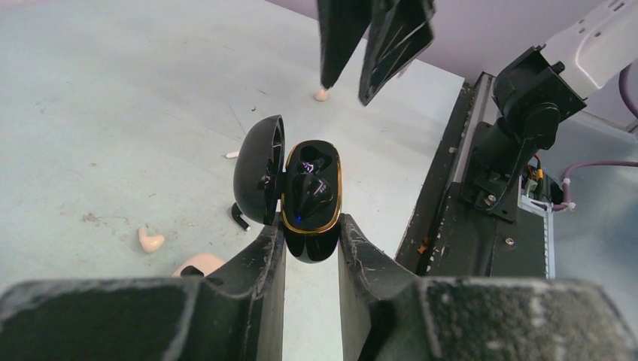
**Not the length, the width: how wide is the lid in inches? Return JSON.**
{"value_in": 0.7}

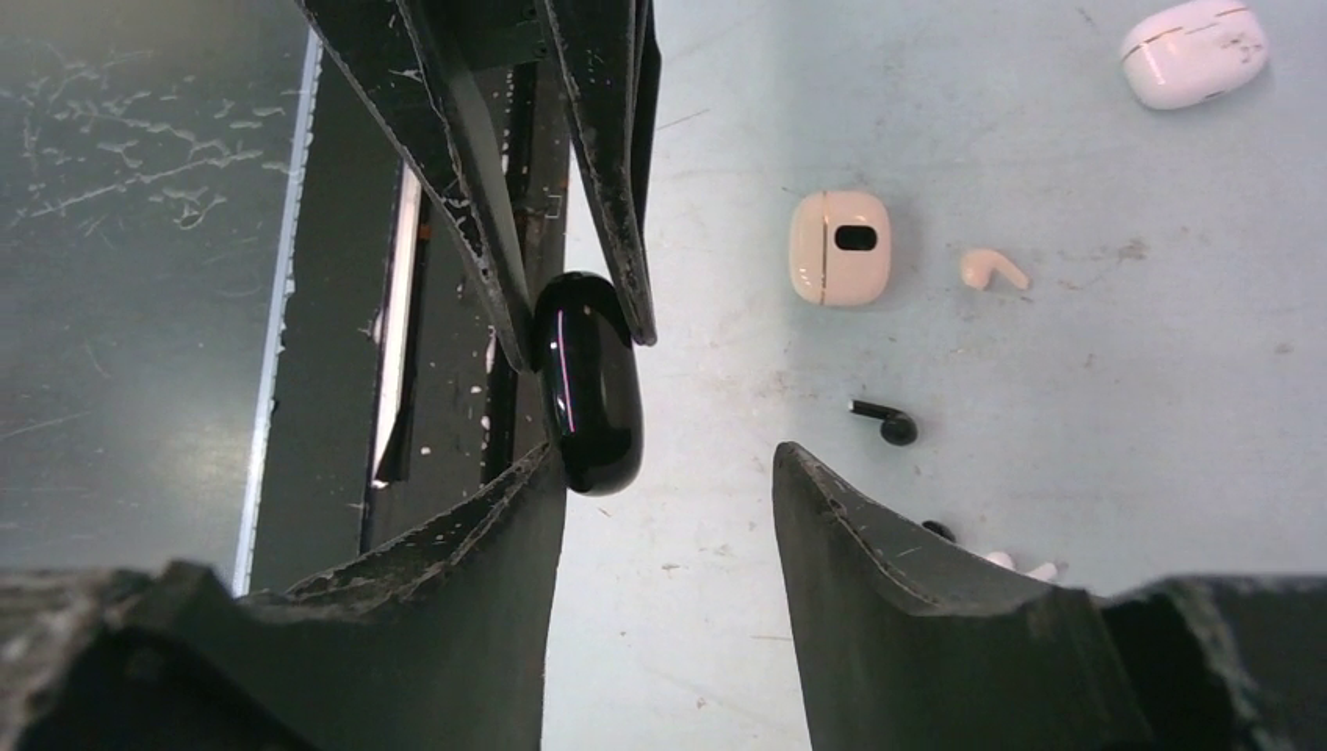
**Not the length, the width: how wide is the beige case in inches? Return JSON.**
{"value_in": 1.7}

